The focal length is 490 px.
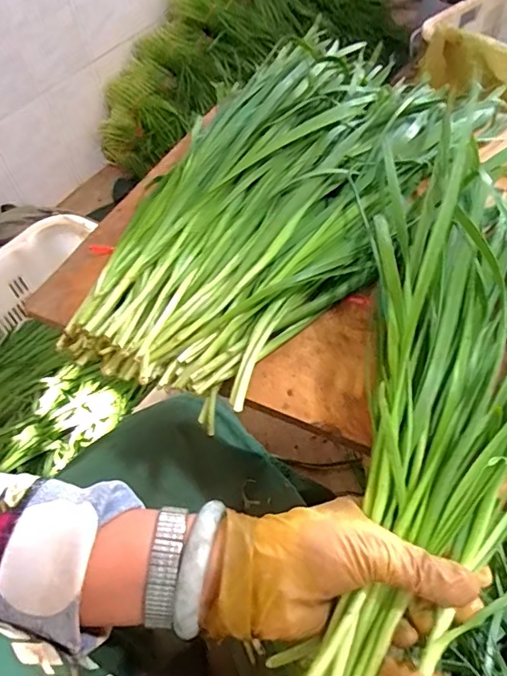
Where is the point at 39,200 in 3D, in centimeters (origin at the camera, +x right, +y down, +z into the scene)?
(-63.8, -41.0, 147.4)

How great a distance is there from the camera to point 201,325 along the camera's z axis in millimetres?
380

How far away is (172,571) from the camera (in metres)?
0.25

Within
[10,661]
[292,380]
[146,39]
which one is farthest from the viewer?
[146,39]

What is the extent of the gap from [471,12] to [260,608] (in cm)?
159.6

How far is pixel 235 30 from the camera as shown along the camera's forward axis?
5.112 feet

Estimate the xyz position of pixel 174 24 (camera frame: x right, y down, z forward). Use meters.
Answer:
(-0.221, -0.880, 1.385)

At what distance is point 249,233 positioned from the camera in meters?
0.41

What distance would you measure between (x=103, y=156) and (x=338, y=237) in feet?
4.26

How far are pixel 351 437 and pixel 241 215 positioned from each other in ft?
0.69

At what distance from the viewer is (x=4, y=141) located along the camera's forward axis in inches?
50.82

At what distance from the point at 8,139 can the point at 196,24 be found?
613mm

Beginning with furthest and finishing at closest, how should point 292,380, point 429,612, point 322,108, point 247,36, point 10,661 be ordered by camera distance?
point 247,36, point 322,108, point 292,380, point 429,612, point 10,661

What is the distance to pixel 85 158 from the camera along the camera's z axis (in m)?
1.50

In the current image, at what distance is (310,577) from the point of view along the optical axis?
0.818ft

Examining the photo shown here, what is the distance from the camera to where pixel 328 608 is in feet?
0.91

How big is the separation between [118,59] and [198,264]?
50.74 inches

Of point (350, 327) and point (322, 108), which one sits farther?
point (322, 108)

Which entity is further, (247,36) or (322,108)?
(247,36)

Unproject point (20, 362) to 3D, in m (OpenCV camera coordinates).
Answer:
(-0.420, 0.043, 0.889)

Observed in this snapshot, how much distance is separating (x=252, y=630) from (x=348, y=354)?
205 mm

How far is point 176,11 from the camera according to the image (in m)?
1.44

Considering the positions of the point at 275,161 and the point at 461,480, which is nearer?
the point at 461,480
